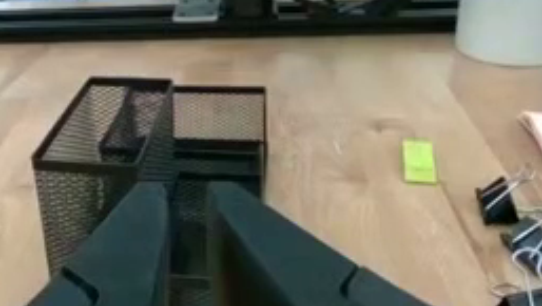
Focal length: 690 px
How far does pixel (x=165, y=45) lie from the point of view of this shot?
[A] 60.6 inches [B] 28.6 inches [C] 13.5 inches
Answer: [B]
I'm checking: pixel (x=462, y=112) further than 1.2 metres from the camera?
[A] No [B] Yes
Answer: [A]
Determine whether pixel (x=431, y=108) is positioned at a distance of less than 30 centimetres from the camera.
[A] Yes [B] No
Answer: [B]
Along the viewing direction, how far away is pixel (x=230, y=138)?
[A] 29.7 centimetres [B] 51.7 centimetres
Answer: [B]
